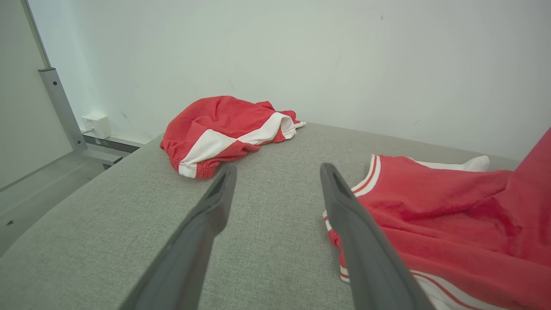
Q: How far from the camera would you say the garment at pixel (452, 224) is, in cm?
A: 22.5 cm
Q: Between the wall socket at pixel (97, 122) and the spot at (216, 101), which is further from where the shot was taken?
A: the wall socket at pixel (97, 122)
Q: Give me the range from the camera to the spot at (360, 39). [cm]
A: 54.6 cm
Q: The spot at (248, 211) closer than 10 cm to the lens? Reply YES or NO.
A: NO
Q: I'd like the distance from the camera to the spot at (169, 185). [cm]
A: 27.7 cm
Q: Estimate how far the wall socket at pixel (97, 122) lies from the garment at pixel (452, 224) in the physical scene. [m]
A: 1.104 m
